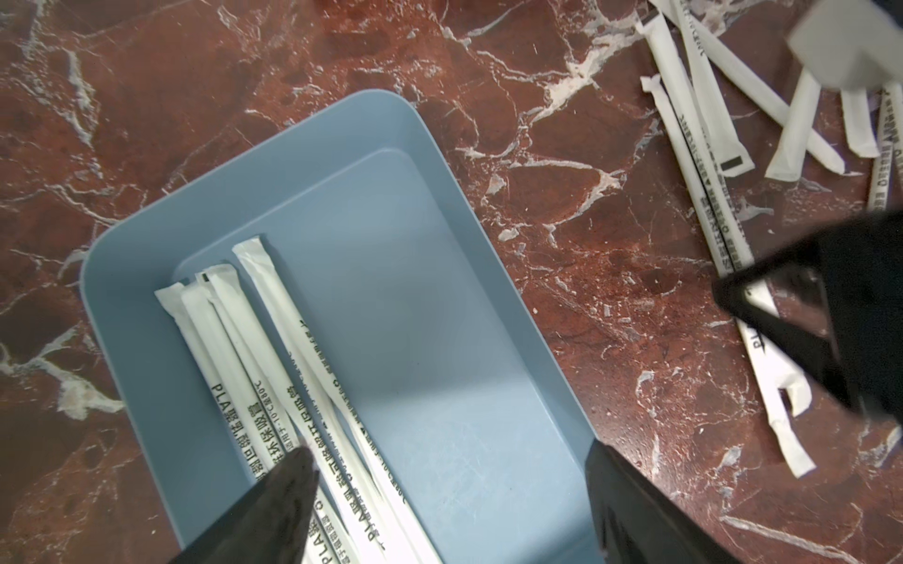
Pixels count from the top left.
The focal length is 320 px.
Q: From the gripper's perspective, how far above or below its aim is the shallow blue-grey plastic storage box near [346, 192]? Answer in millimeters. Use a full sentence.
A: Relative to where the jaws point in the wrist view, the shallow blue-grey plastic storage box is 44mm up.
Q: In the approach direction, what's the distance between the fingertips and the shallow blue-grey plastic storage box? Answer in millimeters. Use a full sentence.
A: Along the tool axis, the shallow blue-grey plastic storage box sits beyond the tool tip by 137mm.
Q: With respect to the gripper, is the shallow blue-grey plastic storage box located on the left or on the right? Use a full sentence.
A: The side of the gripper that the shallow blue-grey plastic storage box is on is the left.
